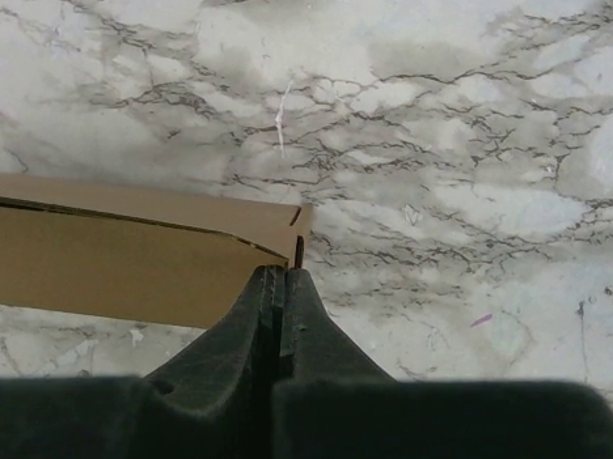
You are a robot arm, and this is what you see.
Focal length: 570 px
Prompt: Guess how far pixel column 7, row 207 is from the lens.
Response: 167 mm.

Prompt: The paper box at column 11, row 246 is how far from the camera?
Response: 169 mm.

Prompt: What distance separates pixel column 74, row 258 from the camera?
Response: 168 mm.

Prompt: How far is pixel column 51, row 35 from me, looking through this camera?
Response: 298 mm.

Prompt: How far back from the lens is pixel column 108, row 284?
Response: 169 mm.

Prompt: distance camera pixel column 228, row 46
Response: 292 mm.

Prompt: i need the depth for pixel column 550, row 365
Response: 294 mm.

